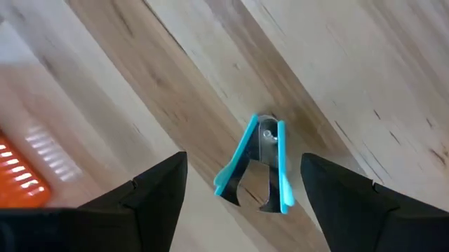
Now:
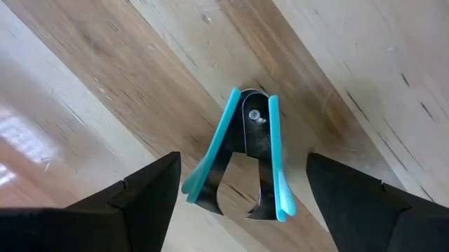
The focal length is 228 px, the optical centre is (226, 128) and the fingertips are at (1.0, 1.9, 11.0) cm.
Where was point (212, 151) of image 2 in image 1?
[235, 158]
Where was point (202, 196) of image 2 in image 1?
[226, 190]
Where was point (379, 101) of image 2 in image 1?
[360, 129]
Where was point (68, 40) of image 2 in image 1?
[140, 76]
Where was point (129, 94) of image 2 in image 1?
[178, 116]
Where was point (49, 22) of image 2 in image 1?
[130, 64]
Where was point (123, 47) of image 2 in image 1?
[178, 82]
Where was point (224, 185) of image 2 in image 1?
[241, 186]
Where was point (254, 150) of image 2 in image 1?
[266, 159]
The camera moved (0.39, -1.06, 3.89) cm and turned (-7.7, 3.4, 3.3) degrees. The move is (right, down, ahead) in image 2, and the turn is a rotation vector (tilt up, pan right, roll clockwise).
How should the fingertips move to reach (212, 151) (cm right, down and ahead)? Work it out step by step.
Match in image 1: (235, 158)
Lens distortion: small
Without the rotation = (235, 158) rotated by (7.7, -3.4, -3.3) degrees = (222, 127)
Disparity in y = 127 - 151 = -24 px
Pixels from centre = 127 - 128 = -1 px
Depth = (focal length * move down - pixels from centre * move ahead) / disparity = (228 * (-1.06) - (-1) * 3.89) / (-24) = (-241.68 - (-3.89)) / (-24) = -237.79 / (-24) = 9.9 cm
Right of the camera = (x - centre x) * depth / focal length = (212 - 226) * 9.9 / 228 = -0.6 cm
Down from the camera = (y - centre y) * depth / focal length = (151 - 128) * 9.9 / 228 = 1.0 cm
From the fingertips = (right, down, depth) - fingertips = (-0.6, 1.0, 9.9) - (1.0, 1.9, 11.0) = (-1.6, -0.9, -1.1) cm
Between the fingers? maybe
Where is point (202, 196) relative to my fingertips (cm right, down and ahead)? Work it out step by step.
Match in image 1: (226, 190)
Lens distortion: small
Without the rotation = (226, 190) rotated by (7.7, -3.4, -3.3) degrees = (215, 158)
Disparity in y = 158 - 196 = -38 px
Pixels from centre = 158 - 128 = 30 px
Depth = (focal length * move down - pixels from centre * move ahead) / disparity = (228 * (-1.06) - 30 * 3.89) / (-38) = (-241.68 - 116.7) / (-38) = -358.38 / (-38) = 9.4 cm
Right of the camera = (x - centre x) * depth / focal length = (202 - 226) * 9.4 / 228 = -1.0 cm
Down from the camera = (y - centre y) * depth / focal length = (196 - 128) * 9.4 / 228 = 2.8 cm
From the fingertips = (right, down, depth) - fingertips = (-1.0, 2.8, 9.4) - (1.0, 1.9, 11.0) = (-2.0, 0.9, -1.6) cm
Between the fingers? yes
